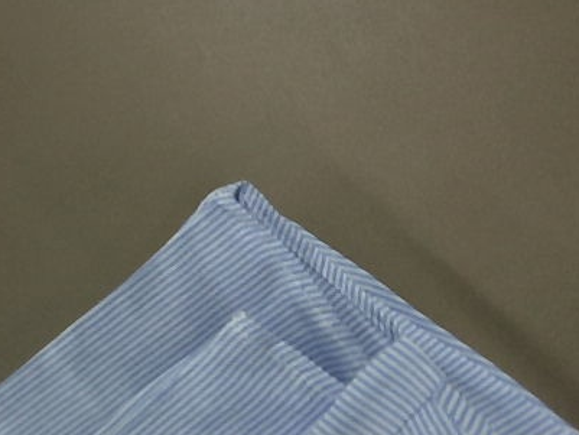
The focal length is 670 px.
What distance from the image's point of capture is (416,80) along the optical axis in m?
0.25

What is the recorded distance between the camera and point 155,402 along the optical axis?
0.820 feet

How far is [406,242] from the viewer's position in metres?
0.25

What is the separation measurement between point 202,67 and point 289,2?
4.3 cm

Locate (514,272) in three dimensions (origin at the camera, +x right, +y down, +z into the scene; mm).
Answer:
(78, 19, 238)

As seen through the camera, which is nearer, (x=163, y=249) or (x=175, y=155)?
(x=163, y=249)

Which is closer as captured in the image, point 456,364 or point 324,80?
point 456,364

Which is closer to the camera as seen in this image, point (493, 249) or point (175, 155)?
point (493, 249)

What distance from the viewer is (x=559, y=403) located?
0.23m

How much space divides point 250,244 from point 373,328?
51mm

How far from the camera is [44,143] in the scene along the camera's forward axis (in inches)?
10.95

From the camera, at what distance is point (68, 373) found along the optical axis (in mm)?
255

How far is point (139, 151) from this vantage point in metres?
0.27

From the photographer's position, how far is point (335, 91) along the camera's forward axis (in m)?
0.26

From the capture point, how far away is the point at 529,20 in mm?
250

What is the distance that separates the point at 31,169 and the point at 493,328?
19.4 centimetres

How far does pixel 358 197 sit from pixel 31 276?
5.46 inches

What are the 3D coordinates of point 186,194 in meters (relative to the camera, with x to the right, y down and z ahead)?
(-0.041, -0.009, 0.265)

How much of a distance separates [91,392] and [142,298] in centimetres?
4.8

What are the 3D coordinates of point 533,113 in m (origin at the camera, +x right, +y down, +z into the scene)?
(0.087, -0.037, 0.245)
